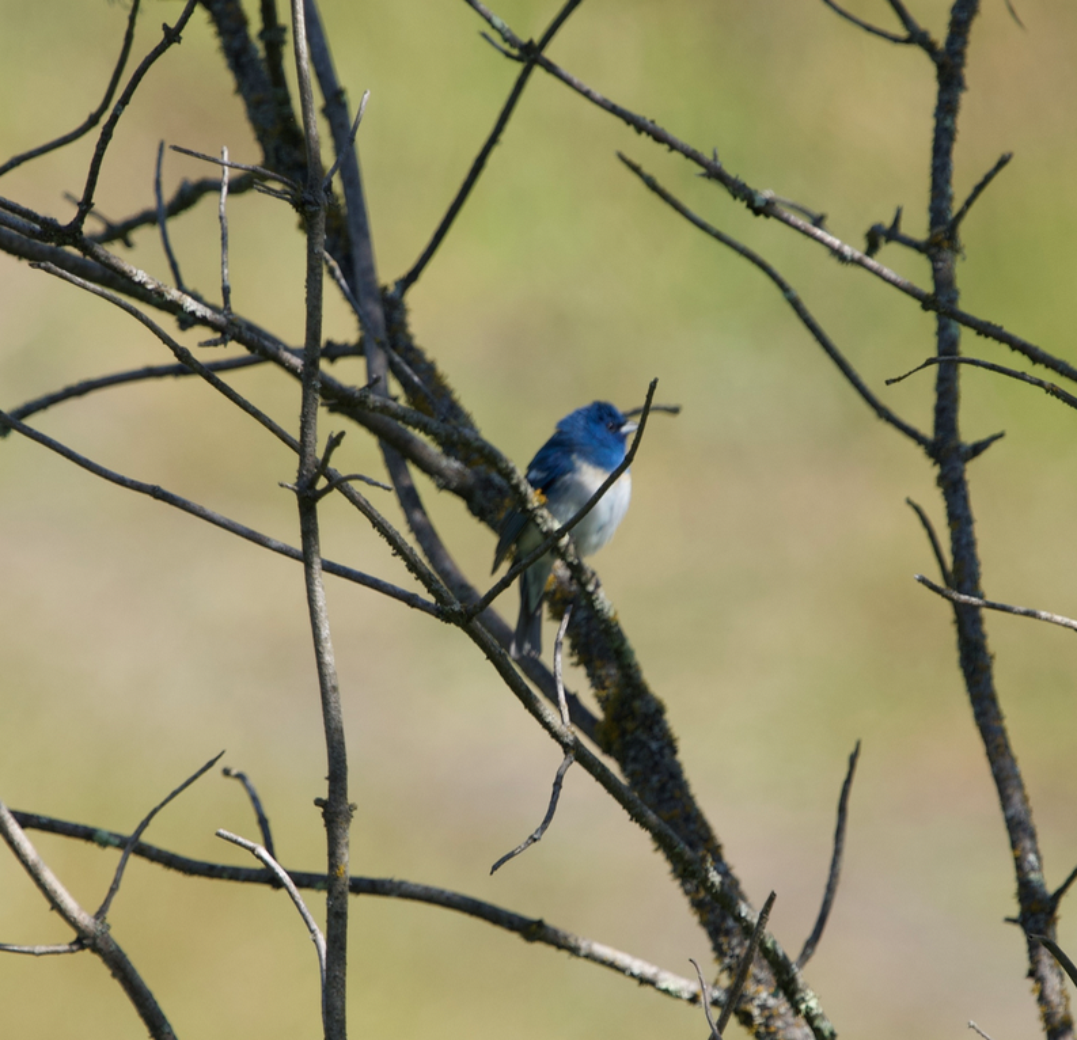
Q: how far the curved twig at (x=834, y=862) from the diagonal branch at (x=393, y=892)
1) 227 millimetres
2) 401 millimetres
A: 1
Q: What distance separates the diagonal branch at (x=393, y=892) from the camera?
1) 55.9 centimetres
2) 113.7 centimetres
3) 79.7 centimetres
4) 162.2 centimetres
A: 3
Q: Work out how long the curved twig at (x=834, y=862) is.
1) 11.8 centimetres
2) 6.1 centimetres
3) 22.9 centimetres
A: 1
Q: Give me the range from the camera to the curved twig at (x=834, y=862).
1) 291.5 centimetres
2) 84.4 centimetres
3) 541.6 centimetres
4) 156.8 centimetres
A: 2
